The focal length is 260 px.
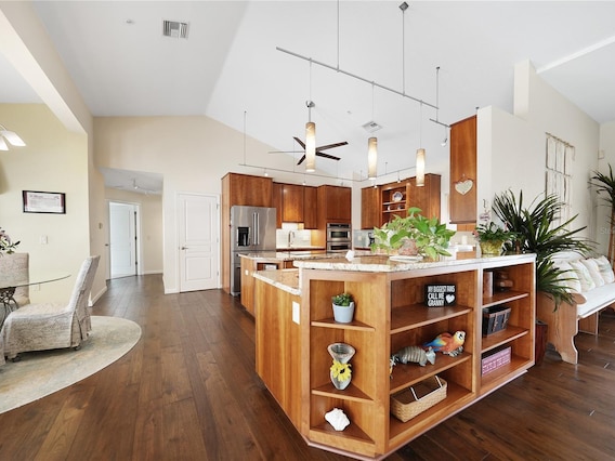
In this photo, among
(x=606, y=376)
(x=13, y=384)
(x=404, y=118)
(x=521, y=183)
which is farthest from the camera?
(x=404, y=118)

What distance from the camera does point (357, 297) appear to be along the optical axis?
5.20ft

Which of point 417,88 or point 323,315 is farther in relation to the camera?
point 417,88

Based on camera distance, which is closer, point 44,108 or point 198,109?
point 44,108

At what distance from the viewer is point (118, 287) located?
18.5ft

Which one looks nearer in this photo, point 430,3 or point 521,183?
point 430,3

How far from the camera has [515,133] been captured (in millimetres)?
3032

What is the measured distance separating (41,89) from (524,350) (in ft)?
18.9

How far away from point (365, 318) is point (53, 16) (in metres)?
4.13

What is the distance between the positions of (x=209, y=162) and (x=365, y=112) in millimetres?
3375

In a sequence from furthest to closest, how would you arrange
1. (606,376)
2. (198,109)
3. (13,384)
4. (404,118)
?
(198,109)
(404,118)
(606,376)
(13,384)

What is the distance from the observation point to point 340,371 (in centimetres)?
154

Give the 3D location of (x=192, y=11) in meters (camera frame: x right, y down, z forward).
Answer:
(-1.29, -2.44, 2.81)

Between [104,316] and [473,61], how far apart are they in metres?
5.91

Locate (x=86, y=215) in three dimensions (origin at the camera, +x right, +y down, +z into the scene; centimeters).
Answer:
(-368, -24, 407)

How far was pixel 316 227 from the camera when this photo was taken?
6.88 meters

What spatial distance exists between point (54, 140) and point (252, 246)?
12.2 feet

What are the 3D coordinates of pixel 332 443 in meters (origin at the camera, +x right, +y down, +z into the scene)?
(0.14, 1.22, 1.50)

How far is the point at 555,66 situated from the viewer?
307 centimetres

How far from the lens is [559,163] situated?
3740 millimetres

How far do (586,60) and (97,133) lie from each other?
716cm

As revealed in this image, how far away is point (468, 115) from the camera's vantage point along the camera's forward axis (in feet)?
13.1

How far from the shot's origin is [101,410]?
5.71 feet
